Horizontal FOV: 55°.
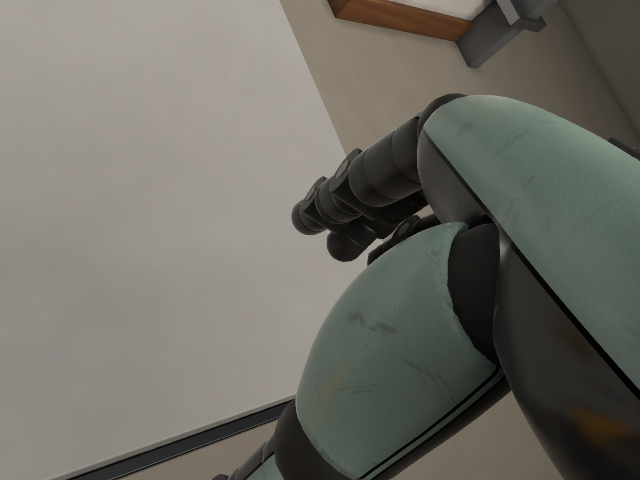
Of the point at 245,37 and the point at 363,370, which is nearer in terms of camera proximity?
the point at 363,370

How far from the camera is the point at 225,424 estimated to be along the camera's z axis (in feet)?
1.677

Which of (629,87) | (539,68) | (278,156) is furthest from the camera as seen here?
(629,87)

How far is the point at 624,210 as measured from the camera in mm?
74

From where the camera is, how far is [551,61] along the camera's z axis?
3.582 m

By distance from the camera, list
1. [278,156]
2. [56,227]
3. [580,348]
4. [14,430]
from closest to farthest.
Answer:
[580,348]
[14,430]
[56,227]
[278,156]

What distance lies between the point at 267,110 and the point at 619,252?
0.593 meters

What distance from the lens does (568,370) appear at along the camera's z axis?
67mm

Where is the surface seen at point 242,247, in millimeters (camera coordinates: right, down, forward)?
(-69, 7, 540)

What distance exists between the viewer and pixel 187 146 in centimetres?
55.4

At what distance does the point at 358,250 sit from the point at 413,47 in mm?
2632

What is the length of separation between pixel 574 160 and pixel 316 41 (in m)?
2.297

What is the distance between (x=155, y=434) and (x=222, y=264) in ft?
0.500

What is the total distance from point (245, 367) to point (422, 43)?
251.8 centimetres

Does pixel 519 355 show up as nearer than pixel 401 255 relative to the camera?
Yes

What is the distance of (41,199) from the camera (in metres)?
0.450

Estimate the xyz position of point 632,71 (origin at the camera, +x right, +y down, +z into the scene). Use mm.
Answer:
(1978, -1067, 3857)

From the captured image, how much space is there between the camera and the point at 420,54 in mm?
2689

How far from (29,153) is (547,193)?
1.500 ft

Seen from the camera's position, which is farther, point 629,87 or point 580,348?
point 629,87

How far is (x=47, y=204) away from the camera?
0.451 meters

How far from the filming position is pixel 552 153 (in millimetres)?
91

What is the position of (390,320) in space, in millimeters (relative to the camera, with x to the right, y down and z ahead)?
(11, 12, 92)
